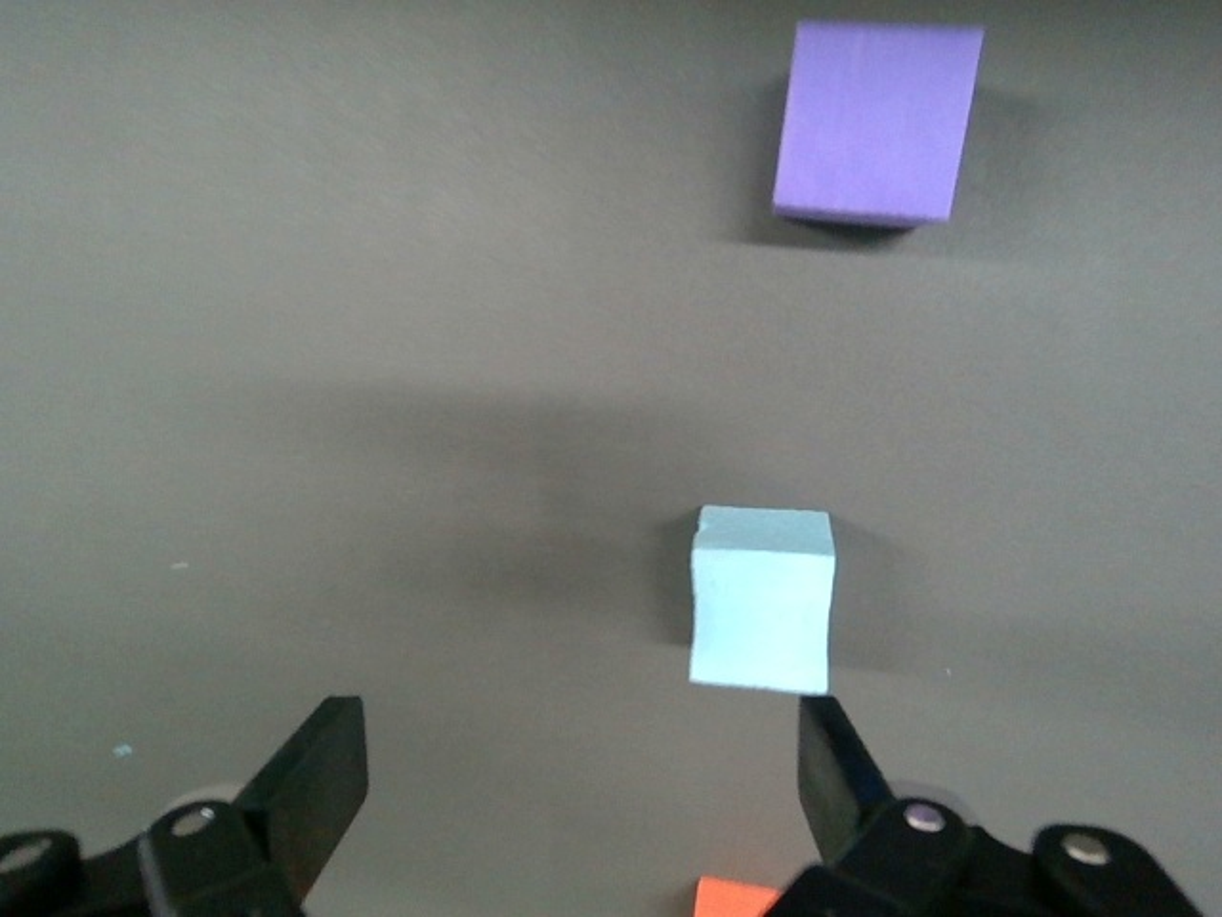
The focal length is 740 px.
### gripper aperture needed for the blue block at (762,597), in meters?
0.055 m

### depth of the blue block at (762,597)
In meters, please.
0.299 m

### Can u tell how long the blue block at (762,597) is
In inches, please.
3.2 in

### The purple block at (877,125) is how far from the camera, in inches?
10.3 in

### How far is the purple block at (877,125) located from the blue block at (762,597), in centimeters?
18.1 cm

